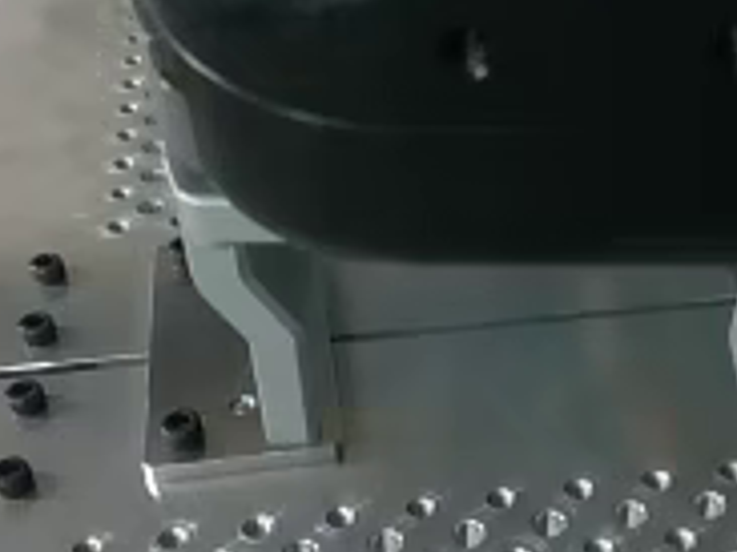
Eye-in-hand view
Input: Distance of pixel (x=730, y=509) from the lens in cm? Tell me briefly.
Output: Maybe 29.1 cm.
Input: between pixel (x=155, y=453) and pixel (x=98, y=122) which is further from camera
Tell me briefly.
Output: Looks like pixel (x=98, y=122).
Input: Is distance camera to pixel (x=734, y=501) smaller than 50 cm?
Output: Yes
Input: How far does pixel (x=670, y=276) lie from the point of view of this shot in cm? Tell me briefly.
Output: Depth: 36.9 cm.
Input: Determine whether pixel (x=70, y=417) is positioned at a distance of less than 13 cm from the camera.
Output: No
